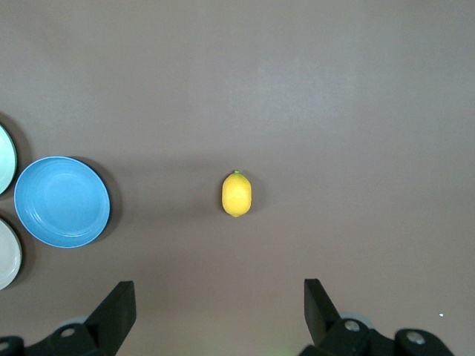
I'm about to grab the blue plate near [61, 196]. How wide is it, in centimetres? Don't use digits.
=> twenty centimetres
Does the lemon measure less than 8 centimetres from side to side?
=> yes
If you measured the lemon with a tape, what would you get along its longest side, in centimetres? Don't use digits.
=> nine centimetres
